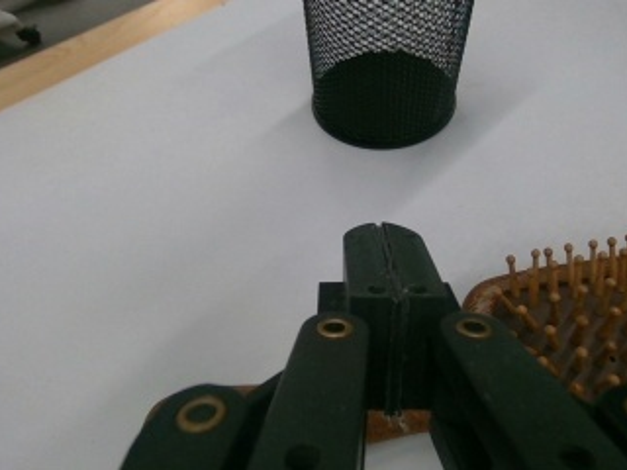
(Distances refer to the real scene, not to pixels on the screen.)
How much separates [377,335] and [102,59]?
0.342 m

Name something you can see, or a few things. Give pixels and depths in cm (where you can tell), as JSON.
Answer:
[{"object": "white tabletop", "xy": [114, 243], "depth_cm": 20.4}, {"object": "black mesh cup", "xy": [386, 75]}, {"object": "brush", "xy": [626, 314], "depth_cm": 13.8}]

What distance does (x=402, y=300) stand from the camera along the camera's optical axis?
76 mm

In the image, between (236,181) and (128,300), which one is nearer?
(128,300)

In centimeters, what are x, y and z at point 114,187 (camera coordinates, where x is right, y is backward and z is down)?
(-10.4, -22.7, -2.5)

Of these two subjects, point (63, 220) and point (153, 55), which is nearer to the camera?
point (63, 220)

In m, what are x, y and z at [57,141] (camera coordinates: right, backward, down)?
(-0.148, -0.253, -0.054)

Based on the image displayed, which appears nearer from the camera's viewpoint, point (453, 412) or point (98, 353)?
point (453, 412)

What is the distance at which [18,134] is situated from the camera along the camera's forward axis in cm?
26.1

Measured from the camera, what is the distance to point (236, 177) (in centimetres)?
22.1

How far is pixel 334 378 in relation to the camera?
60 mm

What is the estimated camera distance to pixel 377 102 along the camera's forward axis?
0.667ft

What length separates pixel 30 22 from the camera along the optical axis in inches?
62.18

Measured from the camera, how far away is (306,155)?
0.226m

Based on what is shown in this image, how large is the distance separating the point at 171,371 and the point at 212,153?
0.389 ft

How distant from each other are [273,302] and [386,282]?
10.3 centimetres

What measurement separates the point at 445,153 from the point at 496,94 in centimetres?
5.9

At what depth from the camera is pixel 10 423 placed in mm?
159
